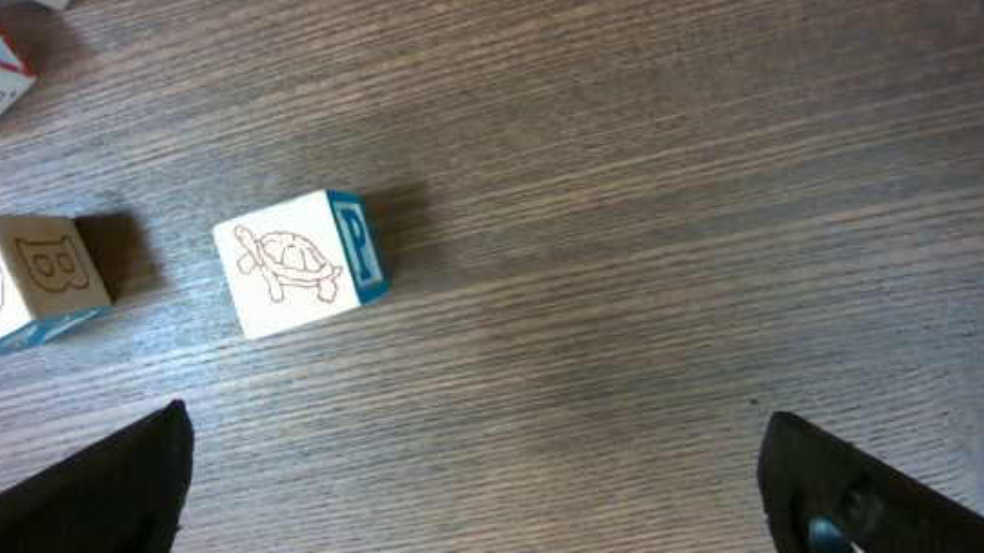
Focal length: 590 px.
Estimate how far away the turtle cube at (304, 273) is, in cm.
14.0
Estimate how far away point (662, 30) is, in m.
0.16
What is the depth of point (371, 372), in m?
0.17
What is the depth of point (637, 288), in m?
0.16
